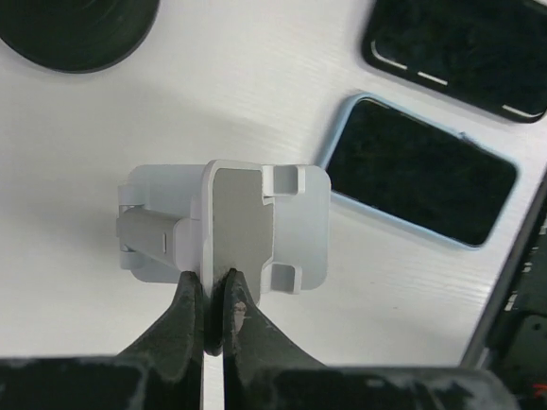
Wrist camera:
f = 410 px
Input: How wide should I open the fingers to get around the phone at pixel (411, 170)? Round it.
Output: Around 0.07 metres.
